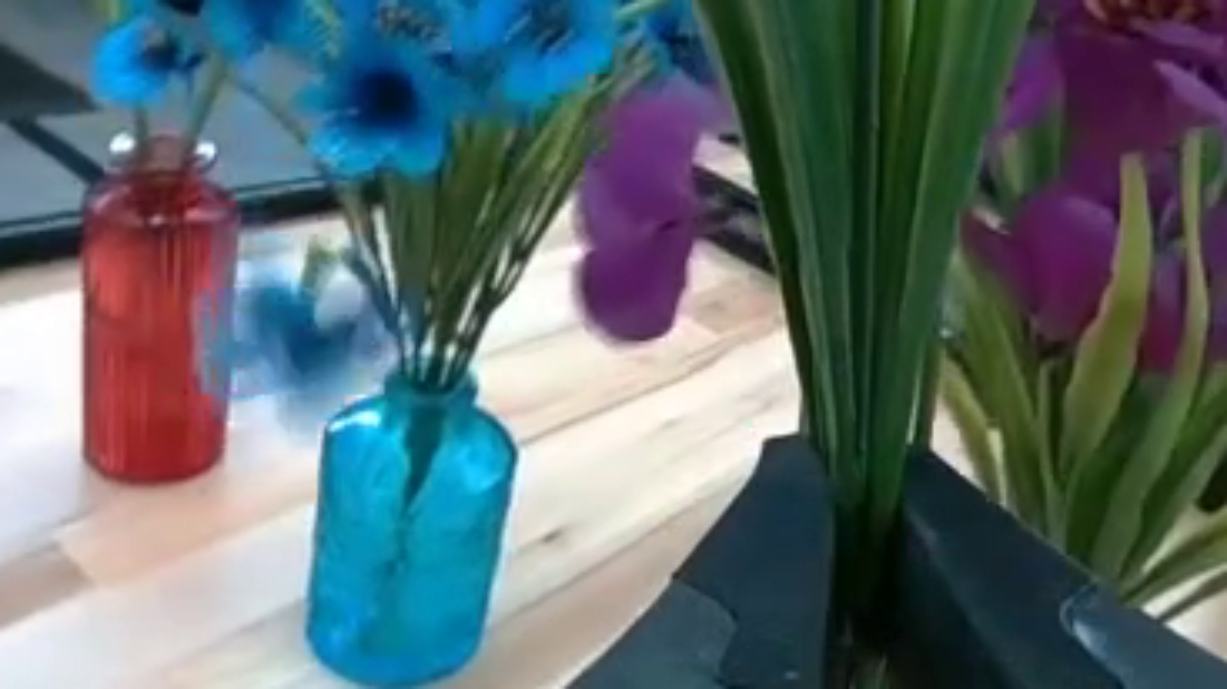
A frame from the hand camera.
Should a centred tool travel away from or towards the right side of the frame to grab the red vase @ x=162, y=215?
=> Away from.
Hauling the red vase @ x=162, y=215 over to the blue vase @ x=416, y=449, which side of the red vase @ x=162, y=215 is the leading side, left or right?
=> Right.
